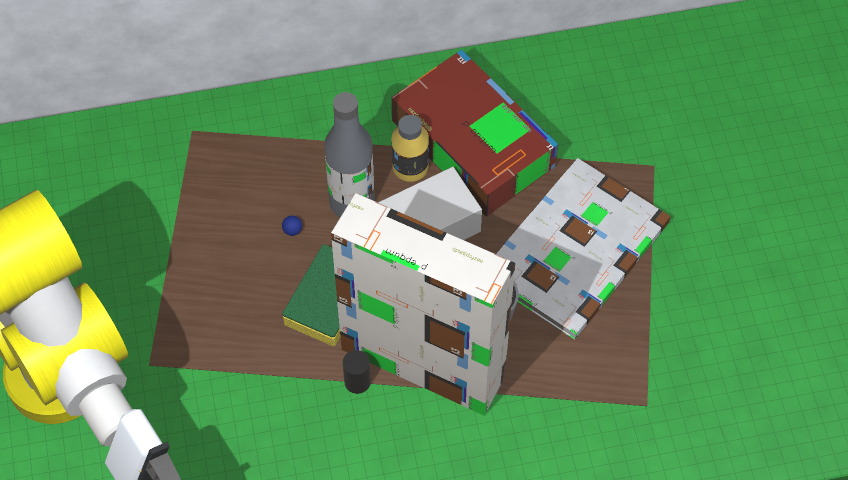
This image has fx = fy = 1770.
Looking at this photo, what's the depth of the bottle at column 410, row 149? Its depth is about 7.5 feet.
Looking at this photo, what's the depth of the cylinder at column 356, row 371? Its depth is about 7.0 feet.
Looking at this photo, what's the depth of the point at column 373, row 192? Its depth is about 7.5 feet.
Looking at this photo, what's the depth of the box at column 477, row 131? Its depth is about 7.6 feet.
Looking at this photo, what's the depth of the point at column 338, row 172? Its depth is about 7.3 feet.
